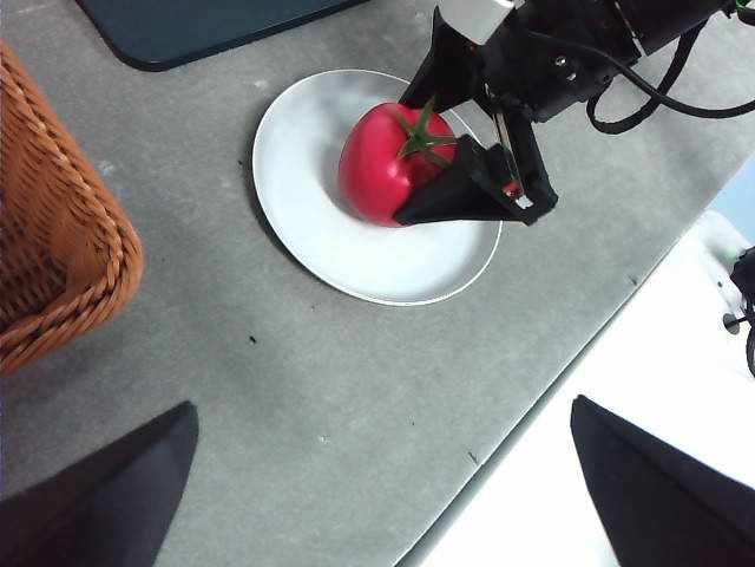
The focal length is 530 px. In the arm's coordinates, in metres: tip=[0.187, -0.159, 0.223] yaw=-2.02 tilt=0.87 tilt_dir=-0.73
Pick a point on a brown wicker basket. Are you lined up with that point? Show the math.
Brown wicker basket: at (47, 236)
Spot straight below the gripper: (276, 497)
Error right in the picture ≈ -0.134 m
Error up in the picture ≈ 0.121 m
Picture right, in the arm's axes = (cos(yaw), sin(yaw)) = (cos(-2.02), sin(-2.02)) = (-0.434, -0.901)
Picture up, in the arm's axes = (-sin(yaw), cos(yaw)) = (0.901, -0.434)
Move = error right × picture right + error up × picture up = -0.134 × (-0.434, -0.901) + 0.121 × (0.901, -0.434) = (0.167, 0.068) m
Goal = tip + move = (0.187, -0.159) + (0.167, 0.068) = (0.354, -0.091) m
Length of the move = √(0.167² + 0.068²) = 0.180 m
Lined up (within 0.02 m)? 0.180 ≥ 0.02, so no
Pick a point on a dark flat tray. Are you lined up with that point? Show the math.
Dark flat tray: at (202, 24)
Spot straight below the gripper: (276, 497)
Error right in the picture ≈ -0.084 m
Error up in the picture ≈ 0.309 m
Picture right, in the arm's axes = (cos(yaw), sin(yaw)) = (cos(-2.02), sin(-2.02)) = (-0.434, -0.901)
Picture up, in the arm's axes = (-sin(yaw), cos(yaw)) = (0.901, -0.434)
Move = error right × picture right + error up × picture up = -0.084 × (-0.434, -0.901) + 0.309 × (0.901, -0.434) = (0.315, -0.058) m
Goal = tip + move = (0.187, -0.159) + (0.315, -0.058) = (0.502, -0.217) m
Length of the move = √(0.315² + (-0.058)²) = 0.320 m
Lined up (within 0.02 m)? 0.320 ≥ 0.02, so no
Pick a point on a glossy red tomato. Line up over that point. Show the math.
Glossy red tomato: at (375, 165)
Spot straight below the gripper: (276, 497)
Error right in the picture ≈ 0.036 m
Error up in the picture ≈ 0.187 m
Picture right, in the arm's axes = (cos(yaw), sin(yaw)) = (cos(-2.02), sin(-2.02)) = (-0.434, -0.901)
Picture up, in the arm's axes = (-sin(yaw), cos(yaw)) = (0.901, -0.434)
Move = error right × picture right + error up × picture up = 0.036 × (-0.434, -0.901) + 0.187 × (0.901, -0.434) = (0.153, -0.114) m
Goal = tip + move = (0.187, -0.159) + (0.153, -0.114) = (0.340, -0.273) m
Length of the move = √(0.153² + (-0.114)²) = 0.191 m
Already lined up (within 0.02 m)? 0.191 ≥ 0.02, so no
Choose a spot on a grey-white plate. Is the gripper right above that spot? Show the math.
Grey-white plate: at (296, 190)
Spot straight below the gripper: (276, 497)
Error right in the picture ≈ -0.005 m, ignoring height (the point only appears right of the landing spot because of the viewpoint)
Error up in the picture ≈ 0.193 m
Picture right, in the arm's axes = (cos(yaw), sin(yaw)) = (cos(-2.02), sin(-2.02)) = (-0.434, -0.901)
Picture up, in the arm's axes = (-sin(yaw), cos(yaw)) = (0.901, -0.434)
Move = error right × picture right + error up × picture up = -0.005 × (-0.434, -0.901) + 0.193 × (0.901, -0.434) = (0.176, -0.079) m
Goal = tip + move = (0.187, -0.159) + (0.176, -0.079) = (0.363, -0.238) m
Length of the move = √(0.176² + (-0.079)²) = 0.193 m
Lined up (within 0.02 m)? 0.193 ≥ 0.02, so no
